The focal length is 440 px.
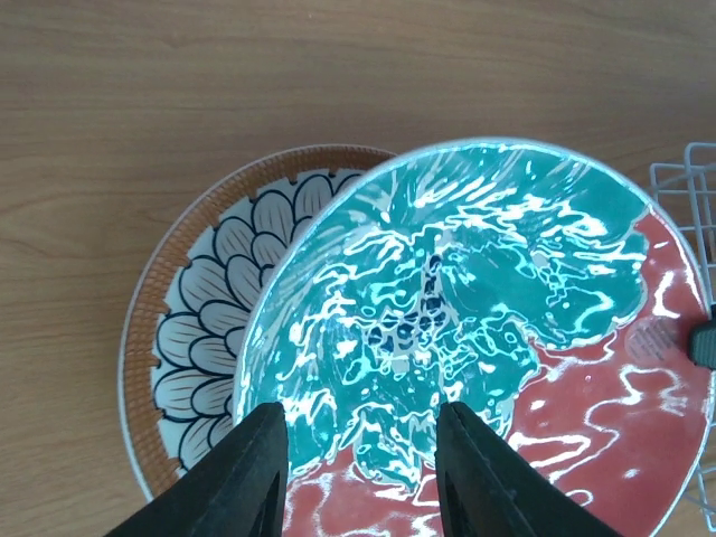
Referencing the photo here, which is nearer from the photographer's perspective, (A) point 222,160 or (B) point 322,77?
(A) point 222,160

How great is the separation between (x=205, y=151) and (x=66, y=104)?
66 millimetres

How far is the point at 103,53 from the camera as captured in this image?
8.56 inches

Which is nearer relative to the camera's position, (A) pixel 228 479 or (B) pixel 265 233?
(A) pixel 228 479

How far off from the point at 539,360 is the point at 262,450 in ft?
0.563

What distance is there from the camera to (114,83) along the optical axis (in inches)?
8.58

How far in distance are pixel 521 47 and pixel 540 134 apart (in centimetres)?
6.8

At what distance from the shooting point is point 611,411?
21.2 centimetres

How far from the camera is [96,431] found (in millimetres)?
199

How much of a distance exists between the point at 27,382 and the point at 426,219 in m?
0.189

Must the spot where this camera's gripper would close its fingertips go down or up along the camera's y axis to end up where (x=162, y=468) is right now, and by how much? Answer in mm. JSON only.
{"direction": "down", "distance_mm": 42}

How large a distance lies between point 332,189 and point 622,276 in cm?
14.3

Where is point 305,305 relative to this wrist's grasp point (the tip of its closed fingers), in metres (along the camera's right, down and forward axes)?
(-0.020, -0.021, 0.077)

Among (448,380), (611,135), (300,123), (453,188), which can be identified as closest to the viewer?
(453,188)

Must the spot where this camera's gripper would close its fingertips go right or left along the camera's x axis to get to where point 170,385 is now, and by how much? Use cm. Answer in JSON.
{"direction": "left", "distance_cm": 7.6}

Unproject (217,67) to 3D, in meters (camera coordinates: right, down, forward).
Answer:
(-0.075, -0.111, 0.238)

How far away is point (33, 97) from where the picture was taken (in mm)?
204

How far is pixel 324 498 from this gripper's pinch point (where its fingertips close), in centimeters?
10.4

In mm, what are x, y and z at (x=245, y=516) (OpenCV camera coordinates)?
(-17, 38, 68)

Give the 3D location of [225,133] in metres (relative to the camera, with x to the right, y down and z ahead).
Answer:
(-0.070, -0.074, 0.236)

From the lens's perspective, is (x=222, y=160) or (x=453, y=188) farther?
(x=222, y=160)

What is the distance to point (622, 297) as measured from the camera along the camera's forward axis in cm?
20.3

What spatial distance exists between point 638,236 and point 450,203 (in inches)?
3.42

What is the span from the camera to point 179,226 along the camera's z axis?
0.599ft

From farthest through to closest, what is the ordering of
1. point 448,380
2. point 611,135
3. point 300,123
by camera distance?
1. point 611,135
2. point 300,123
3. point 448,380

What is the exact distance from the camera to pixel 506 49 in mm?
321

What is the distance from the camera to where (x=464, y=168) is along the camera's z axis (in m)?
0.172
